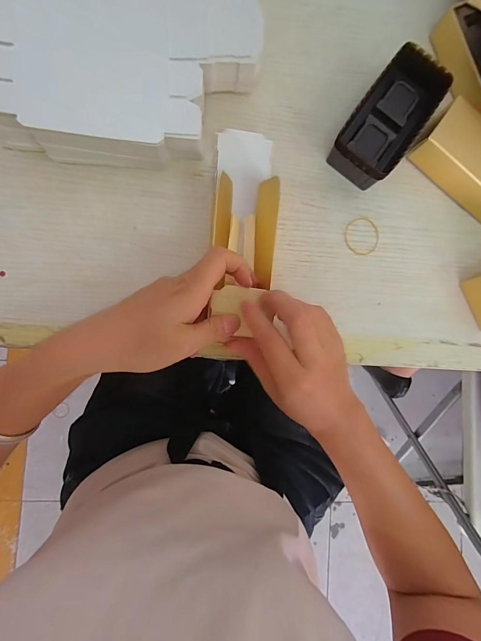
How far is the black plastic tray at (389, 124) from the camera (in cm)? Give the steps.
Endpoints: (433, 59), (345, 178)
True size ≈ 13.5 cm
Size in pixels = √((433 − 345)² + (178 − 59)²) = 148 px
Focal length ≈ 330 px
Depth = focal length × true size / size in pixels = 330 × 13.5 / 148 = 30.1 cm
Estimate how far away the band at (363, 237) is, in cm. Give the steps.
Endpoints: (361, 217), (361, 256)
True size ≈ 3.8 cm
Size in pixels = 256 − 217 = 39 px
Depth = focal length × true size / size in pixels = 330 × 3.8 / 39 = 32.2 cm
